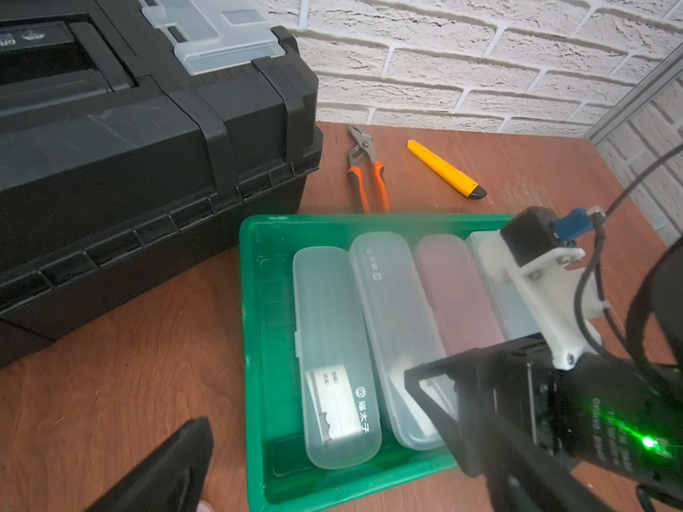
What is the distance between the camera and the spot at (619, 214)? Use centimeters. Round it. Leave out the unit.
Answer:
58
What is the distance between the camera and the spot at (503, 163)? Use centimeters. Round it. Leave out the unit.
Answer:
56
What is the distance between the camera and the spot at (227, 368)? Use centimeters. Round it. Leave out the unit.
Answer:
29
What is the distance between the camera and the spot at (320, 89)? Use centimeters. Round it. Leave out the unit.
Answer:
47
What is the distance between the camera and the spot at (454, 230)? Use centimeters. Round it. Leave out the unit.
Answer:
38
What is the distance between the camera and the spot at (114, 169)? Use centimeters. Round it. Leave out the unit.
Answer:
19
